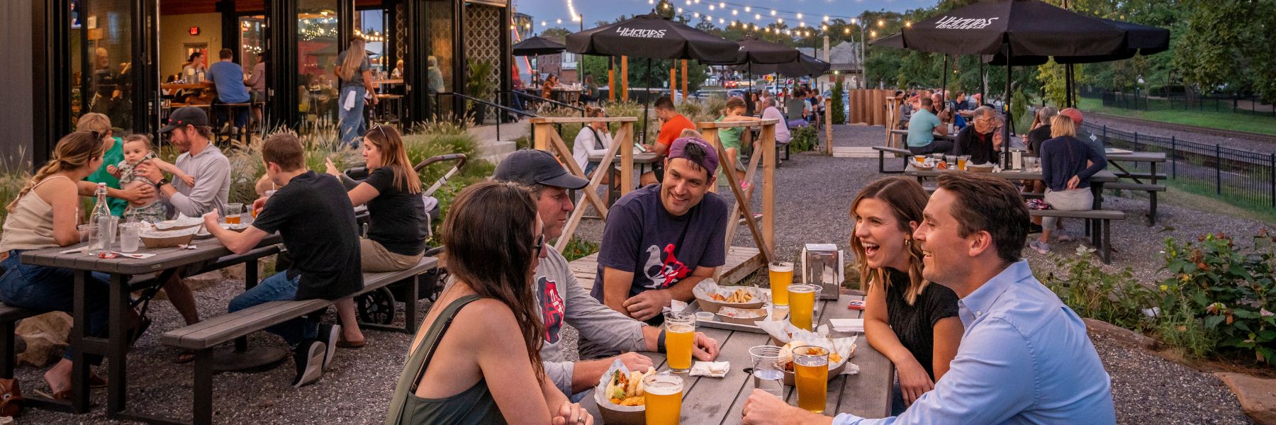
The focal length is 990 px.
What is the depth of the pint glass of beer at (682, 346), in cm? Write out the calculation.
Opposite edges: (680, 312), (680, 373)
Actual span ≈ 18.1 cm
Apparent span = 373 − 312 = 61 px
Distance = focal length × actual span ÷ apparent span = 990 × 18.1 ÷ 61 = 293.8 cm
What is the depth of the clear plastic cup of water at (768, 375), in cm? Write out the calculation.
Opposite edges: (773, 345), (779, 399)
Actual span ≈ 15.2 cm
Apparent span = √((779 − 773)² + (399 − 345)²) = 54 px
Distance = focal length × actual span ÷ apparent span = 990 × 15.2 ÷ 54 = 278.7 cm
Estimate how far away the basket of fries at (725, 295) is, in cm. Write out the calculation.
Opposite edges: (693, 289), (766, 303)
Actual span ≈ 27.9 cm
Apparent span = √((766 − 693)² + (303 − 289)²) = 74 px
Distance = focal length × actual span ÷ apparent span = 990 × 27.9 ÷ 74 = 373.3 cm
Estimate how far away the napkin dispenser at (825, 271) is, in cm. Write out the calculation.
Opposite edges: (823, 243), (823, 299)
Actual span ≈ 23.7 cm
Apparent span = 299 − 243 = 56 px
Distance = focal length × actual span ÷ apparent span = 990 × 23.7 ÷ 56 = 419.0 cm
